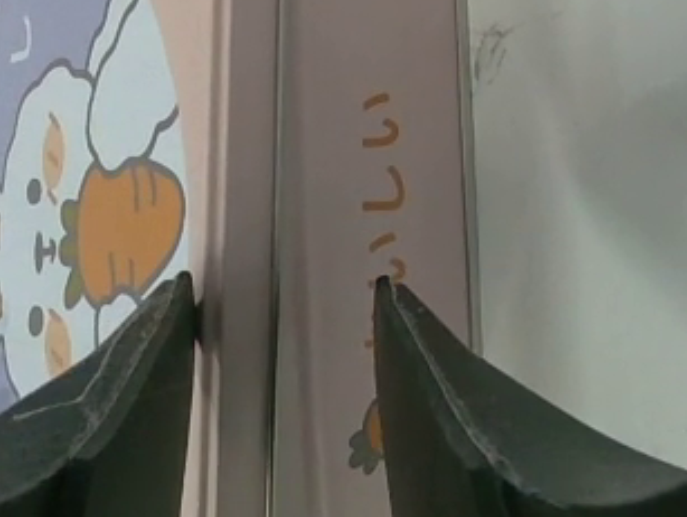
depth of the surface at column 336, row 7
6.3 inches
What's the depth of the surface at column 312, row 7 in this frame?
6.2 inches
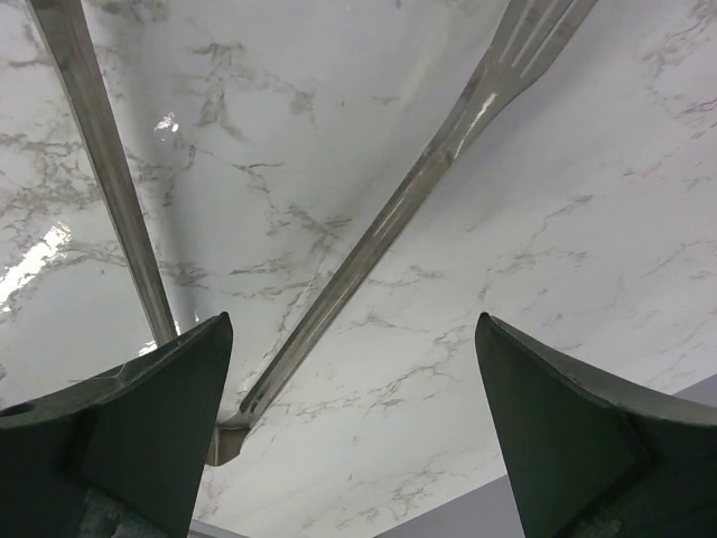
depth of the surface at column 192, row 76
5.2 inches
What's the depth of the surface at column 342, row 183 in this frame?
6.4 inches
